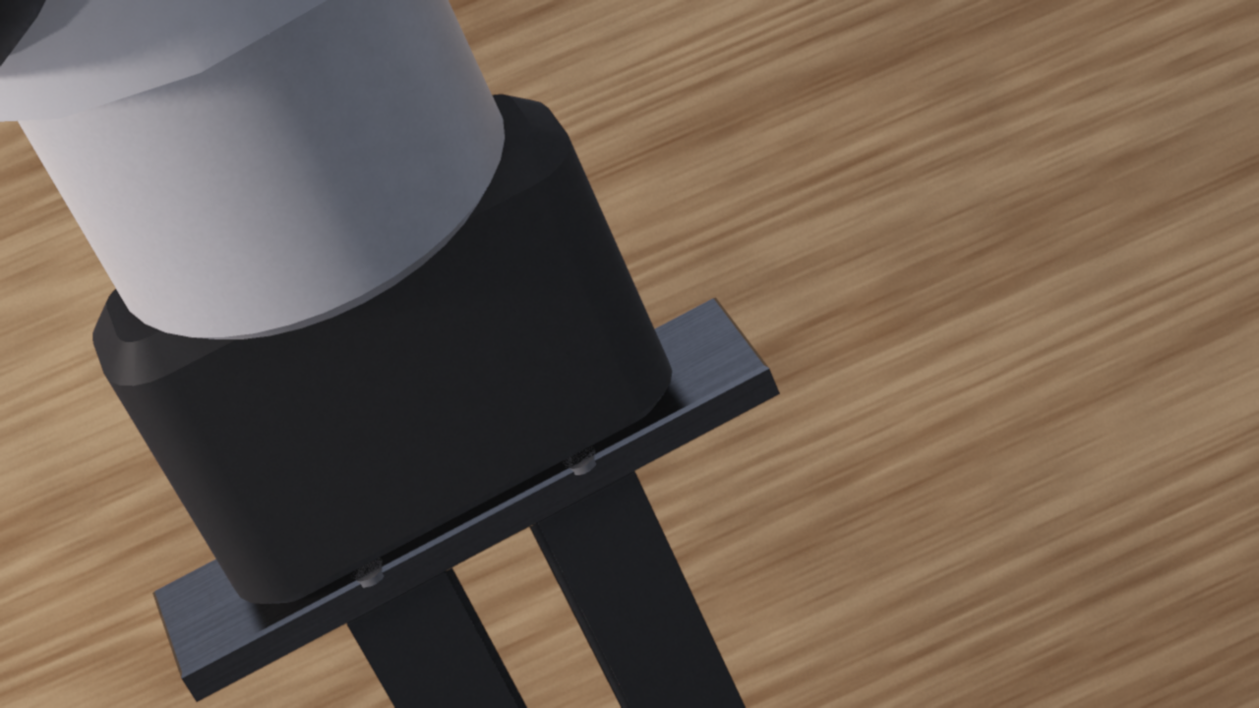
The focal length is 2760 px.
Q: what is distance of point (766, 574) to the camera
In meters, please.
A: about 0.746 m
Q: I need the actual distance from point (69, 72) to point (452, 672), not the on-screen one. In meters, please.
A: about 0.127 m
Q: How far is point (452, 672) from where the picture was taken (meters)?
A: about 0.405 m
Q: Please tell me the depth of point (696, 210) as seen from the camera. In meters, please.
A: about 0.776 m
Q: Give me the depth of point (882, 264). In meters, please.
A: about 0.771 m
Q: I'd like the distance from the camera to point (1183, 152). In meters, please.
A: about 0.781 m
